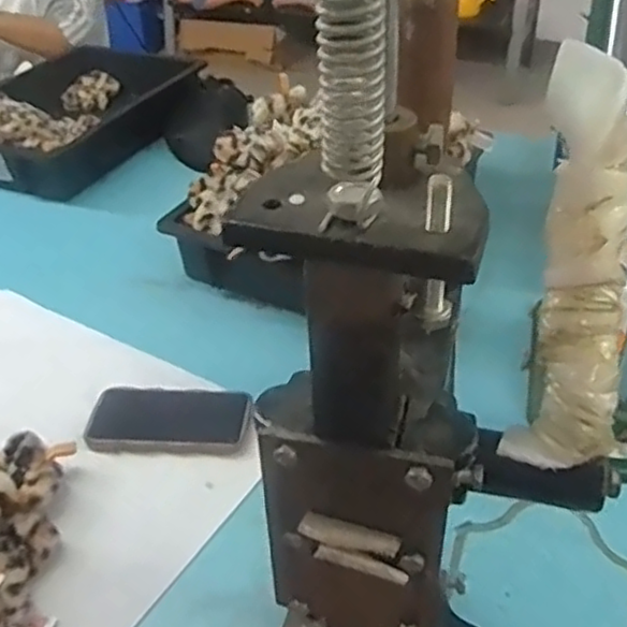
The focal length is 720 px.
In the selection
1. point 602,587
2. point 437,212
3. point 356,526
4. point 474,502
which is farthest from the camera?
point 474,502

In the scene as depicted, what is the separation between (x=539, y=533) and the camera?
654 millimetres

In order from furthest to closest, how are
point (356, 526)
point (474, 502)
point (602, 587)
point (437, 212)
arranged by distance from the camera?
point (474, 502)
point (602, 587)
point (356, 526)
point (437, 212)

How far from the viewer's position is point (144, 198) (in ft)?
3.722

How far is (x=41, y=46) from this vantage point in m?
1.527

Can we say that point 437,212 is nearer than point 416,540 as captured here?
Yes

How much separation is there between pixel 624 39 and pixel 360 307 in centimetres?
19.4

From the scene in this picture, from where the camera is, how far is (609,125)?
30.3 centimetres

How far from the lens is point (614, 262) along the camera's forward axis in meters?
0.319

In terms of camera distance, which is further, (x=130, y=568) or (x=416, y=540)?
(x=130, y=568)

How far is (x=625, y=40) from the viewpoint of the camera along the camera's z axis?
32.2 centimetres

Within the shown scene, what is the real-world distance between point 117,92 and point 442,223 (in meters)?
1.442

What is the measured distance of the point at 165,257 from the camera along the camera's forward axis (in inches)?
39.52

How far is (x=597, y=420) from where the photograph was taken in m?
0.332

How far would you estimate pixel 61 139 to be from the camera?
119.7cm

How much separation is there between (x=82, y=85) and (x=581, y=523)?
50.72 inches

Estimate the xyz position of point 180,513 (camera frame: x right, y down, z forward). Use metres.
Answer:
(-0.126, 0.191, 0.695)

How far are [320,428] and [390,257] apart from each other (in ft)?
0.309

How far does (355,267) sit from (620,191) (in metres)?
0.150

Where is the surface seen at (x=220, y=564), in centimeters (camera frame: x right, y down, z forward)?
(-8.2, 22.3, 64.8)

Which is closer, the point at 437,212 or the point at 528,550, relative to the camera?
the point at 437,212

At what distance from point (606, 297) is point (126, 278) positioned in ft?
2.638

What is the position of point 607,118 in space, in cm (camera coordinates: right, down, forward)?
(12.7, -8.4, 30.3)
